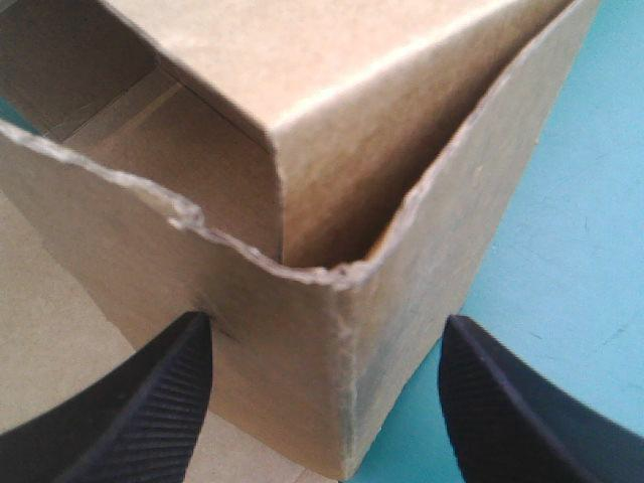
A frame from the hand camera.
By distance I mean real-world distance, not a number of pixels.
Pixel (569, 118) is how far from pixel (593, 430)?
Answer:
around 24.2 centimeters
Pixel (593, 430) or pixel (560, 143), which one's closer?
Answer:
pixel (593, 430)
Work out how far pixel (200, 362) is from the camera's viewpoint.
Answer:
around 11.1 centimeters
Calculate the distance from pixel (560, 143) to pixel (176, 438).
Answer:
around 25.2 centimeters
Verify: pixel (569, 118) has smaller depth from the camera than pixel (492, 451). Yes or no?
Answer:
no
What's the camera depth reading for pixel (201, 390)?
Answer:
around 11.3 centimeters
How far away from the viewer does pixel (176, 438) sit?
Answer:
around 9.8 centimeters
